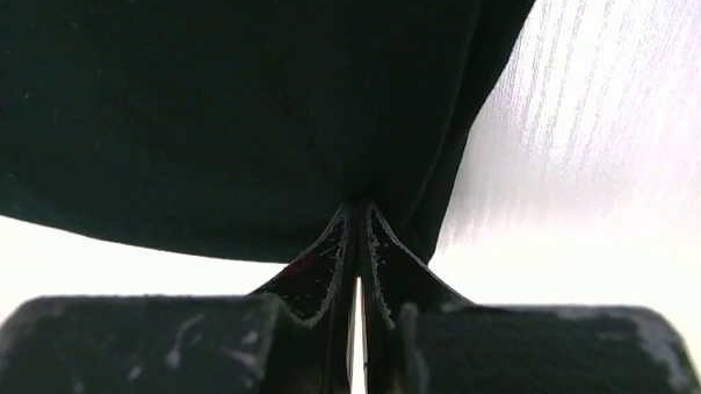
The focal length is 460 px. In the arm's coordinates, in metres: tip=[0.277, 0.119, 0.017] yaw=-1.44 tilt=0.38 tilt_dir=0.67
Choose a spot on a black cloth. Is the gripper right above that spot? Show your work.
Black cloth: at (232, 40)
Spot straight below the gripper: (359, 209)
Error right in the image ≈ -0.034 m
Error up in the image ≈ 0.056 m
Image right, in the arm's axes = (cos(yaw), sin(yaw)) = (cos(-1.44), sin(-1.44)) = (0.130, -0.991)
Image up, in the arm's axes = (-sin(yaw), cos(yaw)) = (0.991, 0.130)
Move = error right * image right + error up * image up = -0.034 * (0.130, -0.991) + 0.056 * (0.991, 0.130) = (0.051, 0.041) m
New position = tip + move = (0.277, 0.119) + (0.051, 0.041) = (0.328, 0.160) m
Length of the move = sqrt(0.051^2 + 0.041^2) = 0.065 m
Lined up (within 0.02 m)? 0.065 >= 0.02, so no
